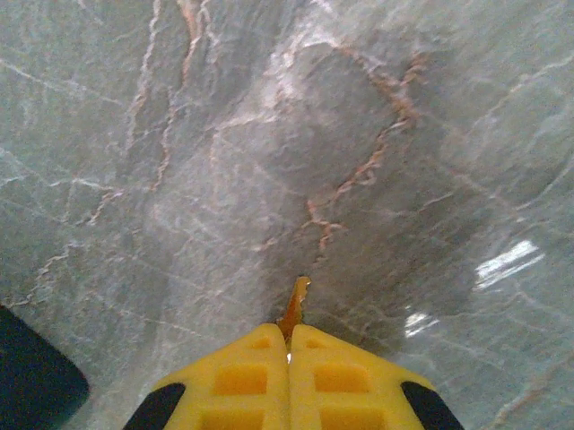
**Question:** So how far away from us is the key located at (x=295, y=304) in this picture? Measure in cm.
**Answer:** 9.2 cm

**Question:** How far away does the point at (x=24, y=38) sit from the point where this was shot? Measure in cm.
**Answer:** 8.5 cm

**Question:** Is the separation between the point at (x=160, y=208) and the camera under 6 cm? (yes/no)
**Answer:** no

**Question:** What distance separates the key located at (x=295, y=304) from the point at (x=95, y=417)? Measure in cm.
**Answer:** 9.5 cm

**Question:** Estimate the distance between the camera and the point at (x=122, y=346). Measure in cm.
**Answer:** 11.2 cm

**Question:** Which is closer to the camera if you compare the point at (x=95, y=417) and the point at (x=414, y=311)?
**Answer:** the point at (x=414, y=311)

